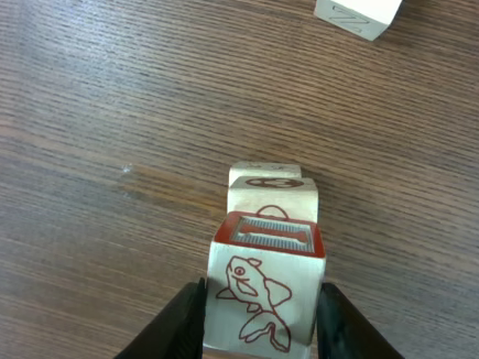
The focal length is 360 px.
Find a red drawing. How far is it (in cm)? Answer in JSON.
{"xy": [258, 291], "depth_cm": 9.0}
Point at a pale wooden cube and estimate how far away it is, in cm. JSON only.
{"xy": [268, 252], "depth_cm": 8.9}
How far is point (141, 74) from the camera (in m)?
0.18
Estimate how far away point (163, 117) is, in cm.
18.0
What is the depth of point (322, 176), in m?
0.18
